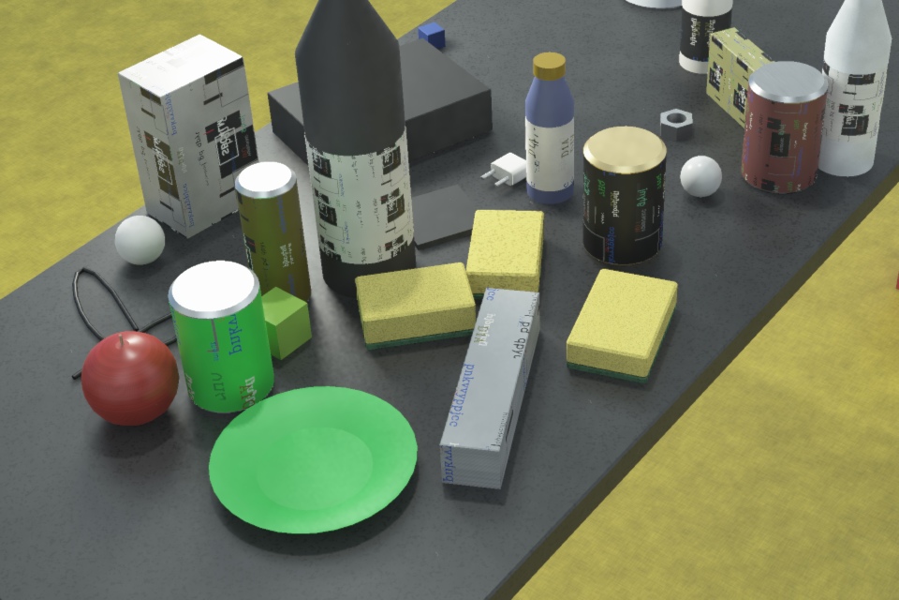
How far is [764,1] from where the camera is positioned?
5.913 ft

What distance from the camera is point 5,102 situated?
137.42 inches

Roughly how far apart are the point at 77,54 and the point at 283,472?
8.658ft

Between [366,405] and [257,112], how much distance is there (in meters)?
2.227

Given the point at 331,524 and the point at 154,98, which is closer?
the point at 331,524

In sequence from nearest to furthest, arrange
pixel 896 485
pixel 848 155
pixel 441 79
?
pixel 848 155
pixel 441 79
pixel 896 485

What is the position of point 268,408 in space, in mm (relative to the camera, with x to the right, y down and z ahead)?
(-150, 89, 1268)

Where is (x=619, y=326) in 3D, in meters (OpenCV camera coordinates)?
(0.144, 0.023, 1.304)

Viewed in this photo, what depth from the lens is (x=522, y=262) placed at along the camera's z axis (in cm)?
137.8

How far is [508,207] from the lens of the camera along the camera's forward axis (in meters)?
1.500

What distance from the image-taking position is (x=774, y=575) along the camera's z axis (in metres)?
2.297

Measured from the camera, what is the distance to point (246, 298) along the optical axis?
1.230 metres

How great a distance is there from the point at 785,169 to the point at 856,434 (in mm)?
1158

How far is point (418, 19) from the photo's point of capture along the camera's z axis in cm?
370.5

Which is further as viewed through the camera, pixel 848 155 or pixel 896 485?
pixel 896 485

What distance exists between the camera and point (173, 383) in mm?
1261

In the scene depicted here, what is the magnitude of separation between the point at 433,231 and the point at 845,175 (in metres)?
0.413
